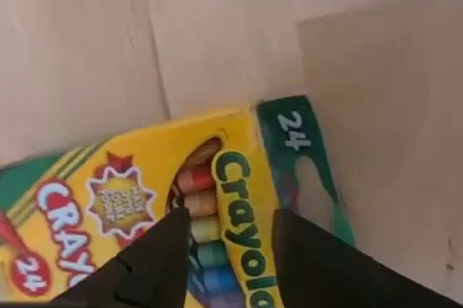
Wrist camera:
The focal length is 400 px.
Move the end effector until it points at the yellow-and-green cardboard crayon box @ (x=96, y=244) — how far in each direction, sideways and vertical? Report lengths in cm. Left: 4.2 cm, down: 1.1 cm.
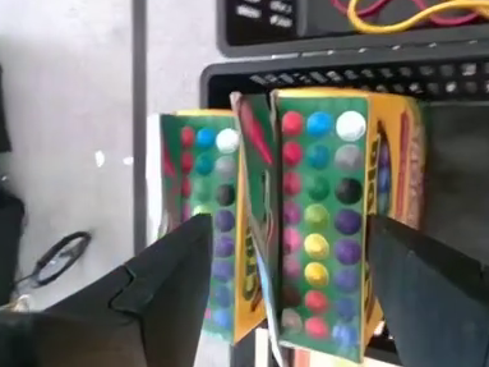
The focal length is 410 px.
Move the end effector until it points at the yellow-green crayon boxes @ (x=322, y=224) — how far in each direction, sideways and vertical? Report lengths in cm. Right: 0.8 cm, up: 0.2 cm.
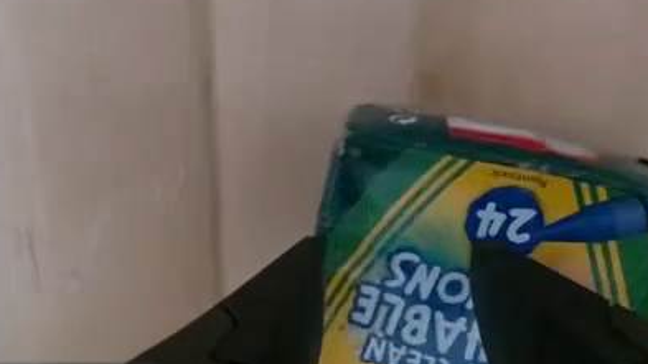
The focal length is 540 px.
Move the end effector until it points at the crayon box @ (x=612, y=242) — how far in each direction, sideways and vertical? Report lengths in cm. Right: 3.8 cm, up: 0.9 cm.
